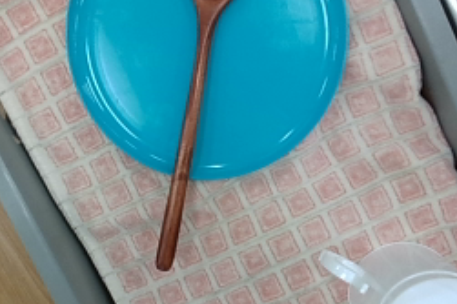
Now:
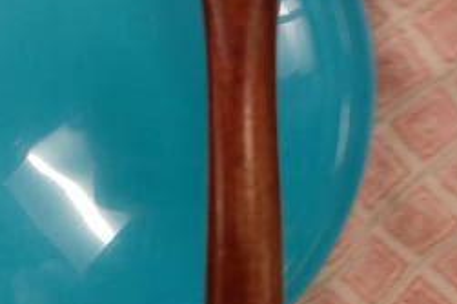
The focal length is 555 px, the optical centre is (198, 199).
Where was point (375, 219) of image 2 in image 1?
[324, 138]
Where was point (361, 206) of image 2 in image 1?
[319, 129]
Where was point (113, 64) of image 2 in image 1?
[231, 23]
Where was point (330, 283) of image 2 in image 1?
[293, 159]
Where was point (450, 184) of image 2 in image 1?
[362, 132]
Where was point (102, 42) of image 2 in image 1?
[230, 11]
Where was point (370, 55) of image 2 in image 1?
[347, 61]
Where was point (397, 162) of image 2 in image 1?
[343, 115]
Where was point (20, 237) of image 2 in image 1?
[159, 90]
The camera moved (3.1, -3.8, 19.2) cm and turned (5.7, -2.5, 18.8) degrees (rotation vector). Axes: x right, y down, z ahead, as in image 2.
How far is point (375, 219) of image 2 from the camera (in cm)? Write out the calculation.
Same point in image 1: (324, 138)
Lens distortion: small
Without the rotation = (324, 138) rotated by (-5.7, 2.5, -18.8) degrees = (330, 151)
Shift in y = 151 - 219 = -68 px
Pixels from centre = 151 - 199 = -48 px
Depth = (focal length * move down - pixels from centre * move ahead) / shift = (555 * (-3.8) - (-48) * 19.2) / (-68) = (-2109 - (-921.6)) / (-68) = -1187.4 / (-68) = 17.5 cm
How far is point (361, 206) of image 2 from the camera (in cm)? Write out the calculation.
Same point in image 1: (319, 129)
Lens distortion: small
Without the rotation = (319, 129) rotated by (-5.7, 2.5, -18.8) degrees = (323, 144)
Shift in y = 144 - 206 = -62 px
Pixels from centre = 144 - 199 = -55 px
Depth = (focal length * move down - pixels from centre * move ahead) / shift = (555 * (-3.8) - (-55) * 19.2) / (-62) = (-2109 - (-1056)) / (-62) = -1053 / (-62) = 17.0 cm
